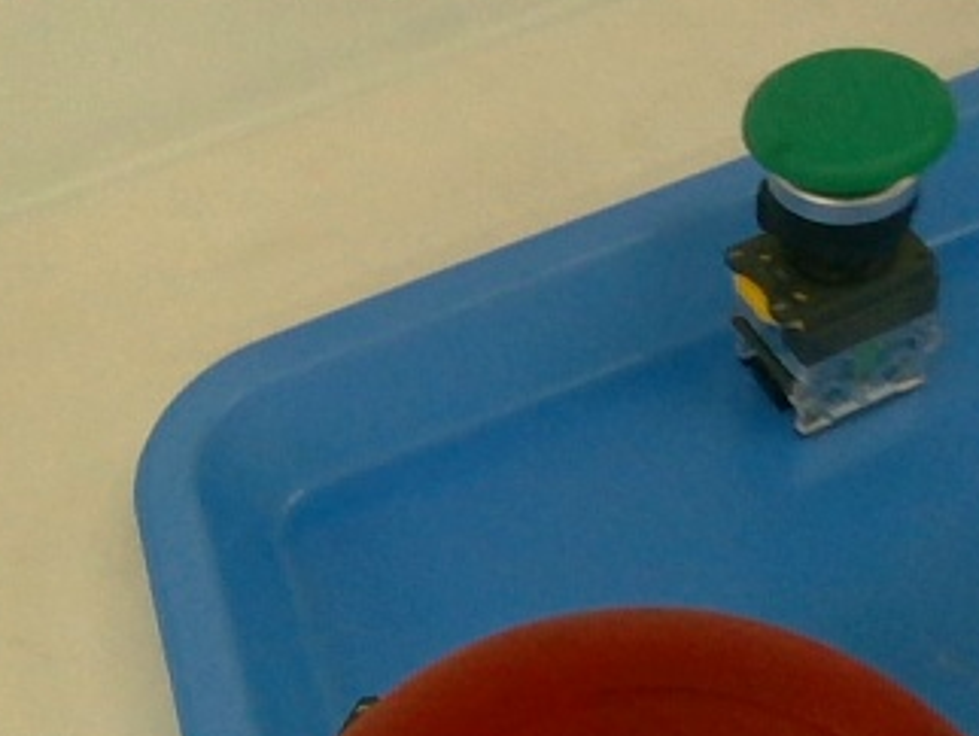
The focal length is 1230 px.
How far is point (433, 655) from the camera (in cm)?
26.1
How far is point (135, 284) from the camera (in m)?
0.357
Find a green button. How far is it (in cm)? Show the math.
Location: (843, 123)
Endpoints: (743, 123), (956, 123)
Apparent size = 956 − 743 = 213 px
True size ≈ 3.8 cm
Depth = focal length × true size / apparent size = 1230 × 3.8 / 213 = 21.9 cm
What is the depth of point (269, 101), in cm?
40.1
